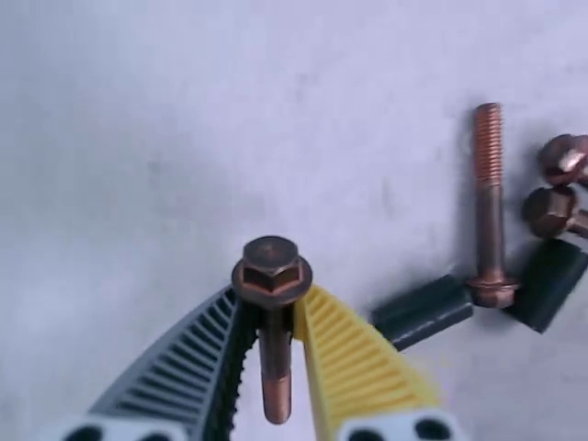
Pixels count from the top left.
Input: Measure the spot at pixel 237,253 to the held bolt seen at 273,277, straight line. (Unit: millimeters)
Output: About 60 millimeters.
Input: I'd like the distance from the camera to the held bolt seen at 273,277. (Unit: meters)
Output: About 0.11 meters.
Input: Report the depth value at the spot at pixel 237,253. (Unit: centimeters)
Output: About 17 centimeters.
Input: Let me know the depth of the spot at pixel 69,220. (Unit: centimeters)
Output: About 16 centimeters.
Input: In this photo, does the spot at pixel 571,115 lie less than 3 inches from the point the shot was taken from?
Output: No.
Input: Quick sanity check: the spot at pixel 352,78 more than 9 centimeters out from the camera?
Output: Yes.
